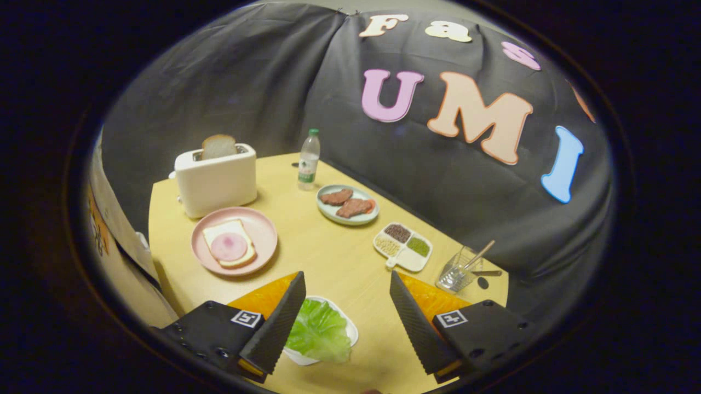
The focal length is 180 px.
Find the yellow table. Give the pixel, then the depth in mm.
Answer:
[328, 257], 404 mm

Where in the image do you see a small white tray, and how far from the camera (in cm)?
(350, 328), 24.5 cm

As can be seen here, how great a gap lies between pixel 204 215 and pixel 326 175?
1.794 ft

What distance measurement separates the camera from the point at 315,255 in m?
0.398

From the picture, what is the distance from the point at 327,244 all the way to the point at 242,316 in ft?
1.275

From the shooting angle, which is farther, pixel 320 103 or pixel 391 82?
pixel 320 103

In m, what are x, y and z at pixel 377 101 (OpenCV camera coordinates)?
(0.093, -0.486, 0.625)

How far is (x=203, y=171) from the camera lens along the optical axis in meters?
0.284

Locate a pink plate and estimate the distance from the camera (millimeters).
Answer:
[264,230], 396 millimeters

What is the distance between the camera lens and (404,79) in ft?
1.654

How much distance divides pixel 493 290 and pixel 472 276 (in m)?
0.207

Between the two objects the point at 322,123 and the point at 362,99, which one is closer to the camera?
the point at 362,99

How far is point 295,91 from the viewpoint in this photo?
2.499 ft

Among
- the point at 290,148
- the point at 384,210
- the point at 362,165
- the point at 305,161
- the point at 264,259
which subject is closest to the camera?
the point at 264,259

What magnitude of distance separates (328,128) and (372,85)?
1.107 feet

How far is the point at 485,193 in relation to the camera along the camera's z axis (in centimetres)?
47.3

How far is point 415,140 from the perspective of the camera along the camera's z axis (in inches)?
23.15

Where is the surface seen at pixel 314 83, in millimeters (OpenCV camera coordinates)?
(-233, -779, 776)

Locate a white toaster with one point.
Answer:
(216, 180)

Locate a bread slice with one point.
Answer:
(218,231)

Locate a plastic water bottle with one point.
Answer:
(308, 160)

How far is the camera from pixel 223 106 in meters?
0.550

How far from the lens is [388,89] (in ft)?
1.871
